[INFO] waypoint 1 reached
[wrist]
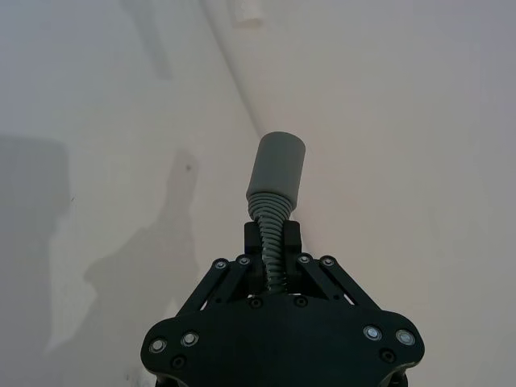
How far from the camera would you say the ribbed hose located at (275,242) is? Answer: 0.154 m.
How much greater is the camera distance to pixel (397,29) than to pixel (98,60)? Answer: Close to 0.112 m.
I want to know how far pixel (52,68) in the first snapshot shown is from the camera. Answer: Estimated at 0.211 m.
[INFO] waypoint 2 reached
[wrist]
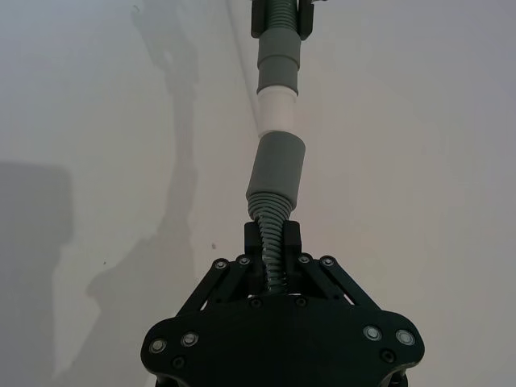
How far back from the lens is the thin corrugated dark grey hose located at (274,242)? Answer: It's 0.162 m away.
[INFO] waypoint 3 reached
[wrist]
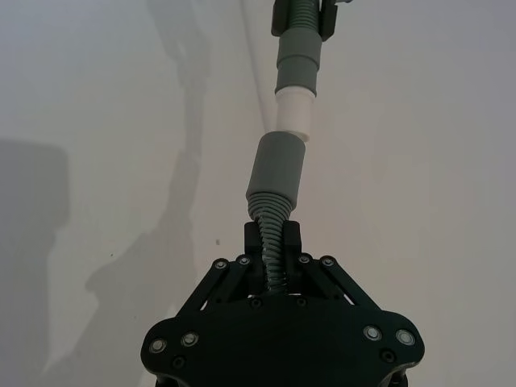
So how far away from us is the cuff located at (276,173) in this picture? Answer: The cuff located at (276,173) sits about 0.178 m away.
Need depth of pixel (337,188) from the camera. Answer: It's 0.440 m away.
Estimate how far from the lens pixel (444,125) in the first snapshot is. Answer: I'd estimate 0.337 m.
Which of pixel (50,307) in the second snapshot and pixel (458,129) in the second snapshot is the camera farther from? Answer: Pixel (458,129) in the second snapshot, it's more distant.
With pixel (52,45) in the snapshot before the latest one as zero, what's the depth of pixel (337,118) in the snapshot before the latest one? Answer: Pixel (337,118) in the snapshot before the latest one is farther by 0.247 m.
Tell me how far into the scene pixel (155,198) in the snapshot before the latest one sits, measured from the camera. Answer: The depth is 0.236 m.
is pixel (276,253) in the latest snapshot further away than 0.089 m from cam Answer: Yes.
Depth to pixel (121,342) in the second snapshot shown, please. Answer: 0.182 m, roughly.
